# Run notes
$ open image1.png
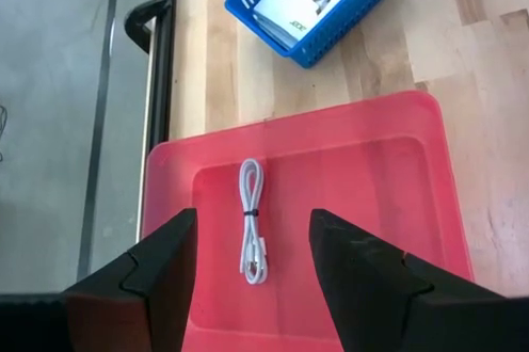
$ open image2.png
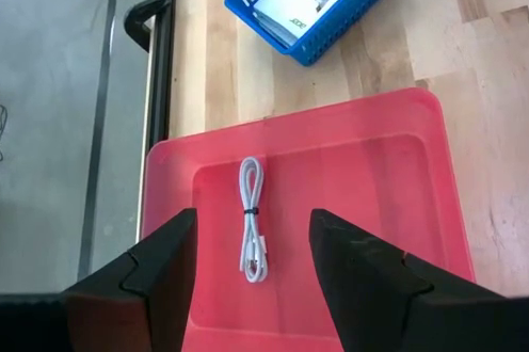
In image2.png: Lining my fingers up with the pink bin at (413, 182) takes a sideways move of 15cm right.
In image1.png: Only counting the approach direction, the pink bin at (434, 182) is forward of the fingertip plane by 16cm.
